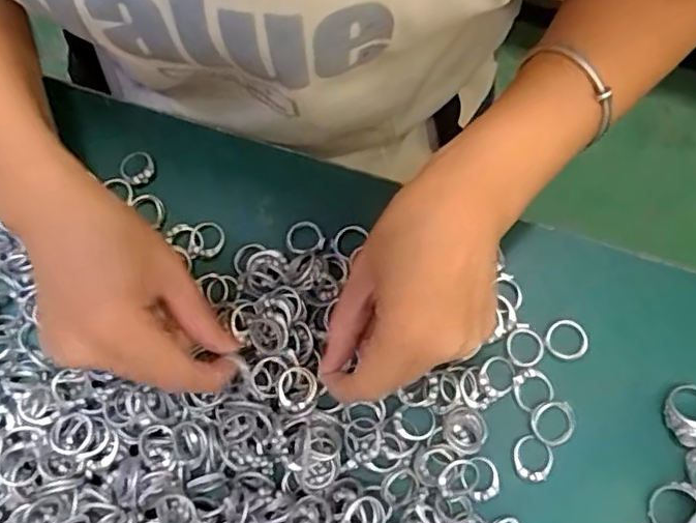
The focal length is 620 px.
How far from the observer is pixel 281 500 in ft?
1.053

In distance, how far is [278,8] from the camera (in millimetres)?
224

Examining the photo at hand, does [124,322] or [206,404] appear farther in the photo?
[206,404]

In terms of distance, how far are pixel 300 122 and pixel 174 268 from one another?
0.098 m

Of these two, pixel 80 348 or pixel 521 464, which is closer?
pixel 80 348

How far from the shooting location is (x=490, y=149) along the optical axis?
11.00 inches

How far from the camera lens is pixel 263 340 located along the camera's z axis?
1.125 ft

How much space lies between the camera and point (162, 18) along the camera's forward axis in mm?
243

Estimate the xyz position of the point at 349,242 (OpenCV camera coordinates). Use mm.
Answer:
(1, -11, 358)

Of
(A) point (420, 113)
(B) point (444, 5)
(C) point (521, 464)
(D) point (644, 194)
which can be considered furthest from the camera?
(D) point (644, 194)

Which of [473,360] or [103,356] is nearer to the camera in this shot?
[103,356]

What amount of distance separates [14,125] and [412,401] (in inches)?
9.52

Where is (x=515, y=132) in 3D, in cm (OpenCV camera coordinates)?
(7.8, -6.0, 28.3)

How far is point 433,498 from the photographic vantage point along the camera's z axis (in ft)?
1.050

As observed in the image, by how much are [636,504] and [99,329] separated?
272mm

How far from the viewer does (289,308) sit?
33.8 cm

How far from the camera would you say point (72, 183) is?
0.294 metres

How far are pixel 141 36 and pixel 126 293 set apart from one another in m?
0.109

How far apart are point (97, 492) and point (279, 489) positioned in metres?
0.091

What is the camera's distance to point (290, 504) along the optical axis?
1.059ft

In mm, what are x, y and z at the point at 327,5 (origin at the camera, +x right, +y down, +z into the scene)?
(-8, -94, 224)

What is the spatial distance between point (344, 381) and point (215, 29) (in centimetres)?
16.2

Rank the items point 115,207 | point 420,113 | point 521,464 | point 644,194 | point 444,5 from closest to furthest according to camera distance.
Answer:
point 444,5 < point 115,207 < point 521,464 < point 420,113 < point 644,194
